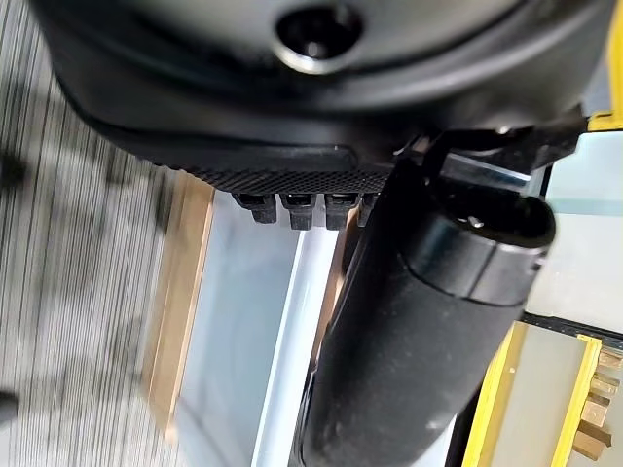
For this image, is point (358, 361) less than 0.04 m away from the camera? Nope
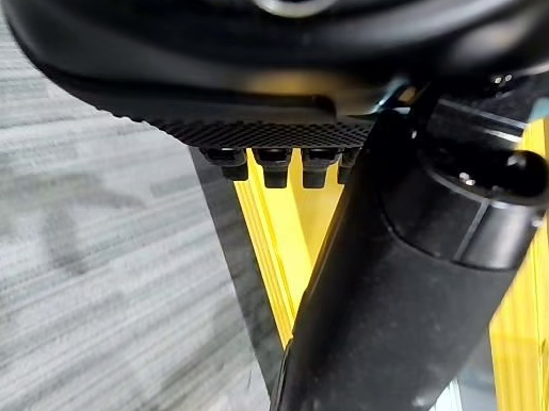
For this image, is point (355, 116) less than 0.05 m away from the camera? Nope
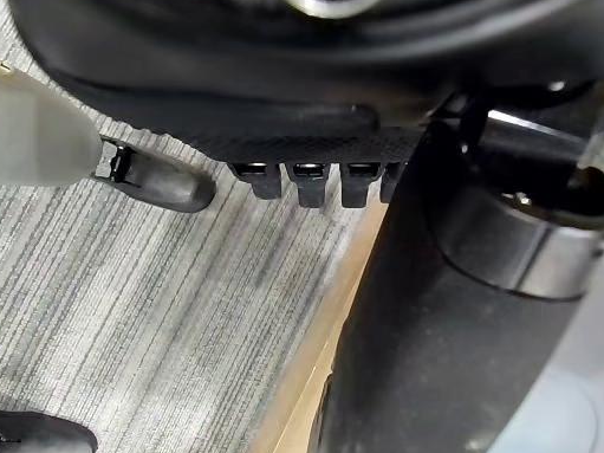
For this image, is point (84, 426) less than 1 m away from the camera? Yep
